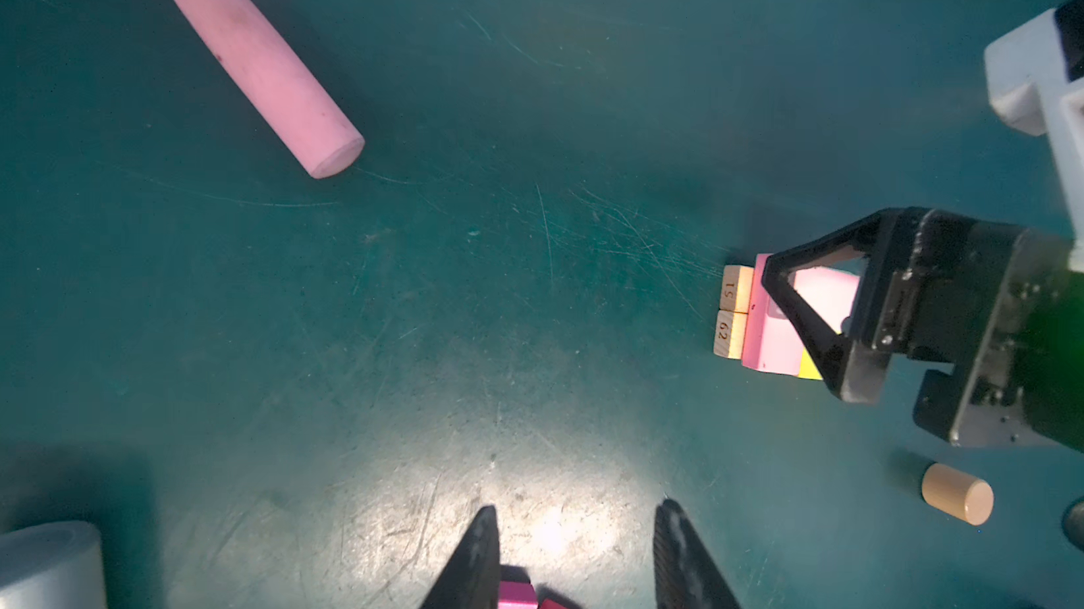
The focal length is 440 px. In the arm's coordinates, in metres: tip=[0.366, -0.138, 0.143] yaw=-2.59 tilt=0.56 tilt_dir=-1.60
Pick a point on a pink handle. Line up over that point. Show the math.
Pink handle: pixel (249, 46)
Where the gripper would land: (484, 368)
Offset right in the image ~ -0.088 m
Offset up in the image ~ 0.124 m
Image right, in the arm's axes = (cos(yaw), sin(yaw)) = (cos(-2.59), sin(-2.59)) = (-0.852, -0.524)
Image up, in the arm's axes = (-sin(yaw), cos(yaw)) = (0.524, -0.852)
Move = offset right * image right + offset up * image up = -0.088 * (-0.852, -0.524) + 0.124 * (0.524, -0.852) = (0.140, -0.060) m
Goal = tip + move = (0.366, -0.138) + (0.140, -0.060) = (0.506, -0.198) m
Length of the move = sqrt(0.140**2 + (-0.060)**2) = 0.152 m
Lined up to begin with (within 0.02 m)? 0.152 >= 0.02, so no
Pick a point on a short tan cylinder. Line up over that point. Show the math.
Short tan cylinder: pixel (960, 494)
Where the gripper would land: (484, 368)
Offset right in the image ~ 0.317 m
Offset up in the image ~ -0.099 m
Image right, in the arm's axes = (cos(yaw), sin(yaw)) = (cos(-2.59), sin(-2.59)) = (-0.852, -0.524)
Image up, in the arm's axes = (-sin(yaw), cos(yaw)) = (0.524, -0.852)
Move = offset right * image right + offset up * image up = 0.317 * (-0.852, -0.524) + (-0.099) * (0.524, -0.852) = (-0.322, -0.082) m
Goal = tip + move = (0.366, -0.138) + (-0.322, -0.082) = (0.044, -0.220) m
Length of the move = sqrt((-0.322)**2 + (-0.082)**2) = 0.332 m
Lined up to begin with (within 0.02 m)? 0.332 >= 0.02, so no
